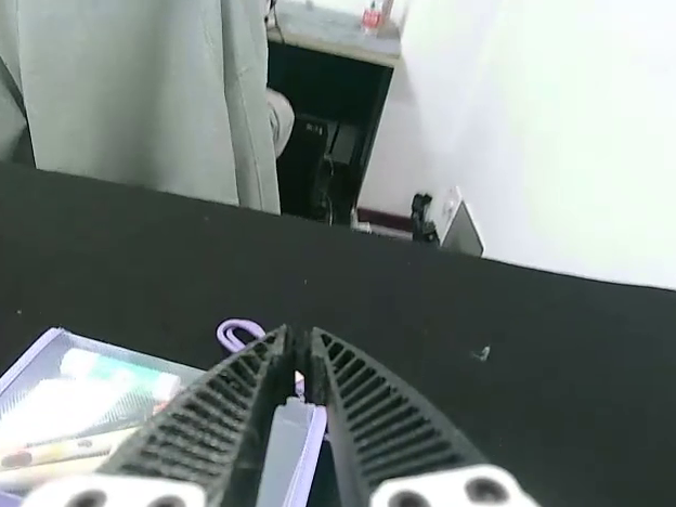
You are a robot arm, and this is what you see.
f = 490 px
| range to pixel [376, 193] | 176.7cm |
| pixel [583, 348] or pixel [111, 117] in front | pixel [583, 348] |
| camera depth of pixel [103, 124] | 65.6cm |
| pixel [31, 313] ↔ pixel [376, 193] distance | 145.6cm |
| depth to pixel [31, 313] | 38.7cm |
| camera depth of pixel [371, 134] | 165.7cm |
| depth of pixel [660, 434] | 39.3cm |
